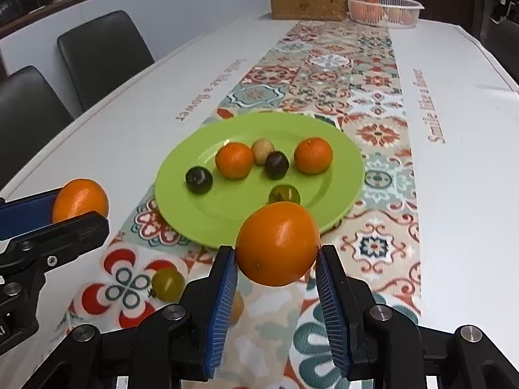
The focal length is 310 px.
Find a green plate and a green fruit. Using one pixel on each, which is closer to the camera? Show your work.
Green plate: at (211, 218), depth ≈ 28.5 cm
Green fruit: at (167, 282), depth ≈ 21.9 cm
Compare the depths: 21.9 < 28.5
Closer: green fruit
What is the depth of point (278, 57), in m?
0.661
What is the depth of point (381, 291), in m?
0.223
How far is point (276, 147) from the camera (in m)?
0.372
